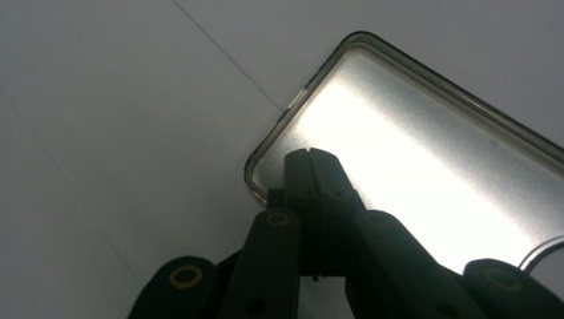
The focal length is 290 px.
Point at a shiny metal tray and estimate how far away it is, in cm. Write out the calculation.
Location: (447, 166)
Opposite edges: (293, 103), (541, 253)
Span in the image = √((541 - 293)² + (253 - 103)²) = 290 px
Real span ≈ 10.9 cm
Depth = focal length × real span / span in the image = 290 × 10.9 / 290 = 10.9 cm
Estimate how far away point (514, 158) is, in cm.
11.1
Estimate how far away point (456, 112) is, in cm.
11.6
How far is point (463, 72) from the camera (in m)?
0.119
